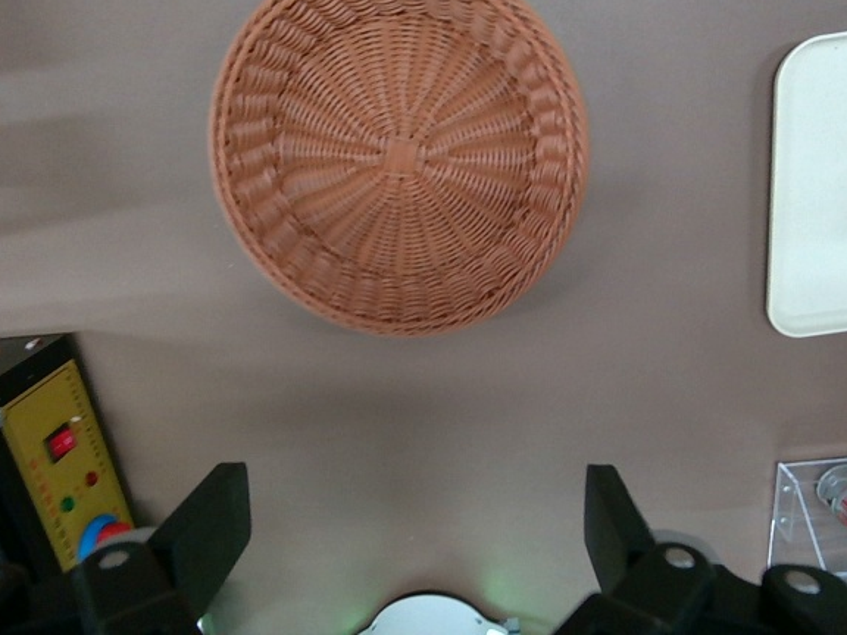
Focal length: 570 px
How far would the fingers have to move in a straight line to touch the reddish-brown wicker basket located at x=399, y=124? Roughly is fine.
36 cm
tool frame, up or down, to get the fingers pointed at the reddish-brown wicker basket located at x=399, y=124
up
